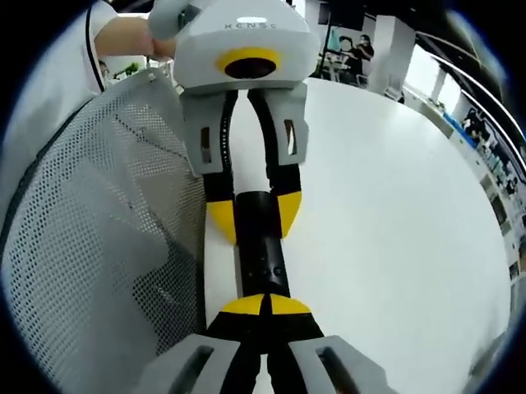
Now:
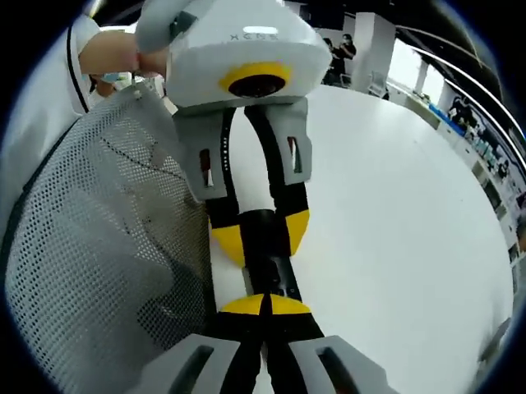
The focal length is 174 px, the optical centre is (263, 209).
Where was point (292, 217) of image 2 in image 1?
[284, 197]
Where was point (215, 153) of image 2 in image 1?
[215, 131]
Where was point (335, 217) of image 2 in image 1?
[332, 206]
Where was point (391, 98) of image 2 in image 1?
[406, 103]
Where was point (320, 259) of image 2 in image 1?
[311, 246]
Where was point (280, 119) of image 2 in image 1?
[279, 103]
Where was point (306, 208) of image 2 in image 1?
[298, 190]
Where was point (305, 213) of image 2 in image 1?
[297, 195]
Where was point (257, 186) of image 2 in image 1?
[256, 169]
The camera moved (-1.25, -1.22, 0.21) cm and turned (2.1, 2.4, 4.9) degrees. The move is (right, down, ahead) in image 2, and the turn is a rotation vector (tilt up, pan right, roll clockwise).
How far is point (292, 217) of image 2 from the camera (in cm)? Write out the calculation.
Same point in image 1: (284, 197)
Lens distortion: small
Corrected for the turn = (284, 197) rotated by (-2.1, -2.4, -4.9) degrees = (276, 202)
Shift in x = 276 − 292 = -16 px
Pixels from centre = 276 − 263 = 13 px
Depth = (focal length × move right − pixels from centre × move ahead) / shift = (174 × (-1.25) − 13 × 0.21) / (-16) = (-217.5 − 2.73) / (-16) = -220.23 / (-16) = 13.8 cm
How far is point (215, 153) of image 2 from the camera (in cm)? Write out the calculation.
Same point in image 1: (215, 131)
Lens distortion: too large to triangulate
Estimated depth ≈ 10.6 cm
